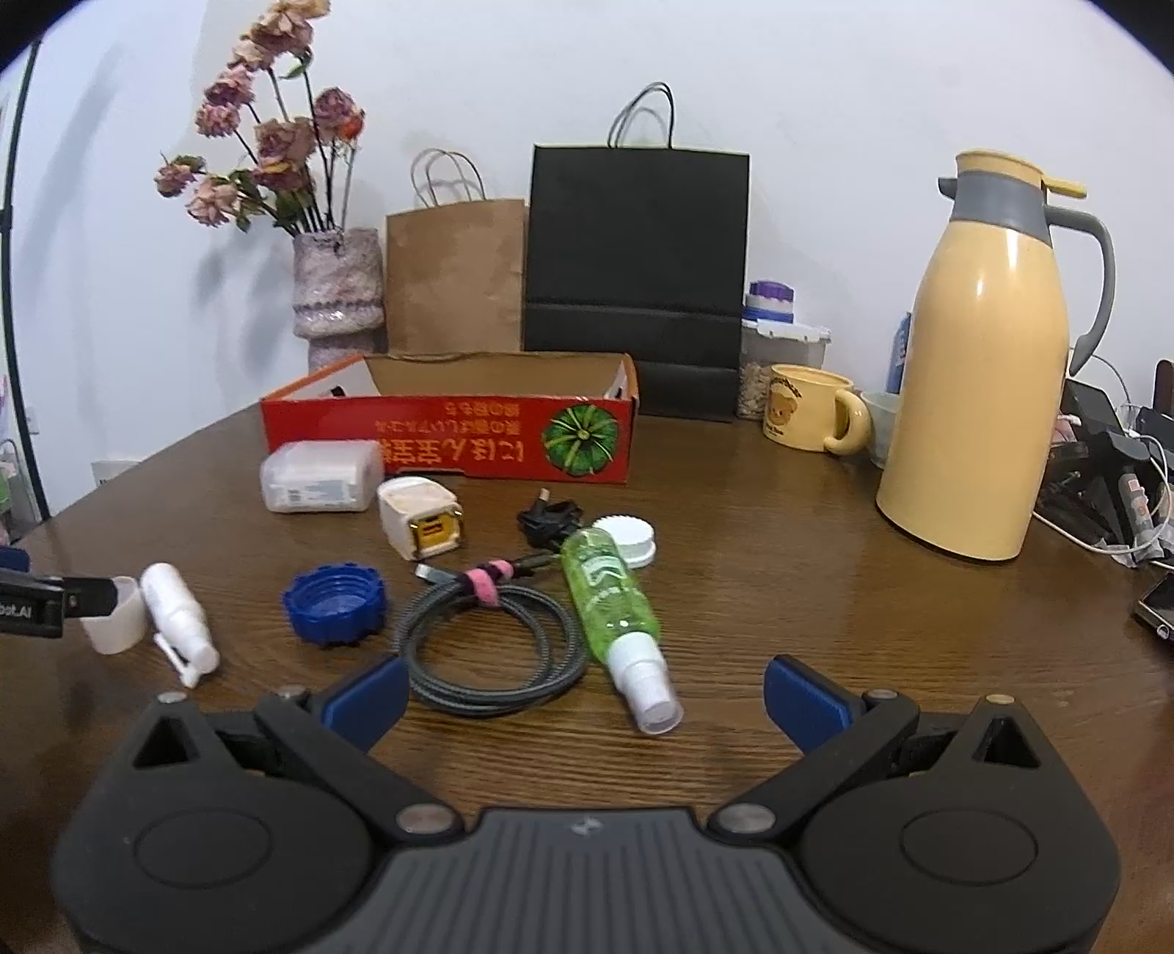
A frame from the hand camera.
Query: Suppose a radar at the camera lens pinged once. Would the echo off the yellow mug arrive before the echo off the white cap at 637,667?
Result: no
Query: To make the centring error on the yellow mug worse, should the camera be rotated right or left?
Result: left
Query: Which side edge, right or left, could the yellow mug reach only after the longer sideways trip?
Result: left
Query: In image coordinates where y increases downward, which object has the bigger y value: the yellow mug or the green bottle at 621,627?
Result: the green bottle
